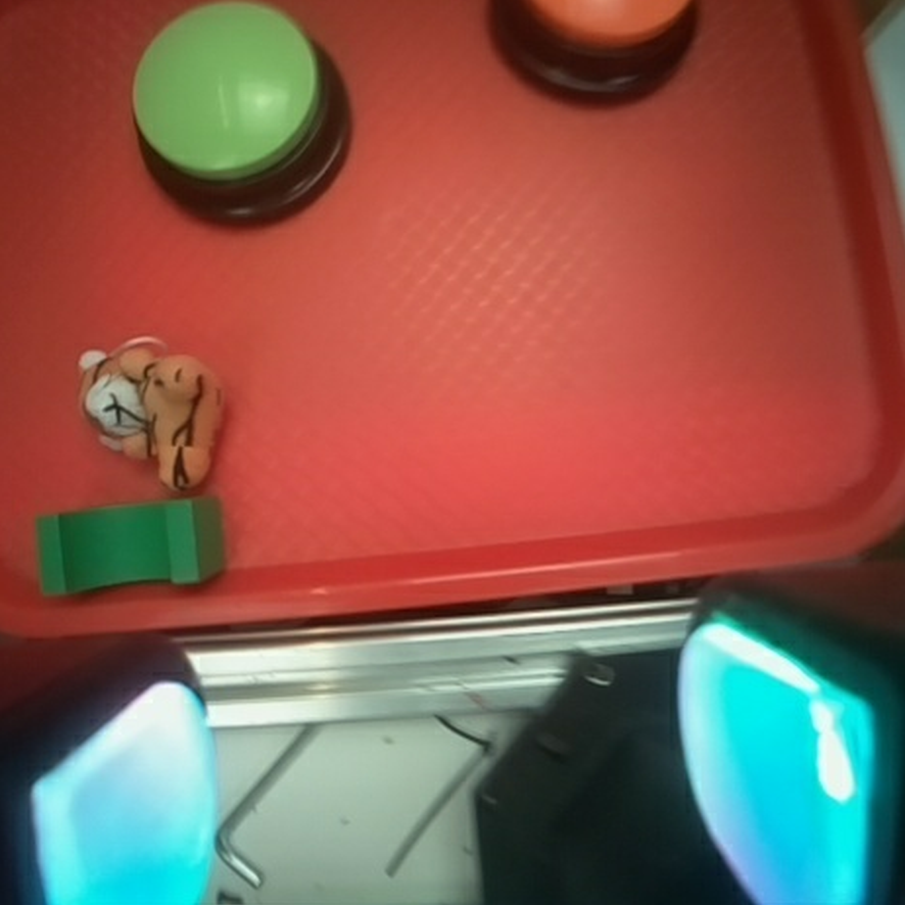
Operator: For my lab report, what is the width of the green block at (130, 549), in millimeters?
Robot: 30 mm.
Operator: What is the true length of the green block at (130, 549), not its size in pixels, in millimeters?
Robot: 65 mm.
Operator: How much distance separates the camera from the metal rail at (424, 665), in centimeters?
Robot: 25.0 cm.
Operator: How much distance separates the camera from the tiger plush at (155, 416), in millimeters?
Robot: 231 mm.
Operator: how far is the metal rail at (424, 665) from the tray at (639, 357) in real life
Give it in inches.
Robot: 5.9 in.
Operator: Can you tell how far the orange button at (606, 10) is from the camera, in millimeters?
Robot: 242 mm.
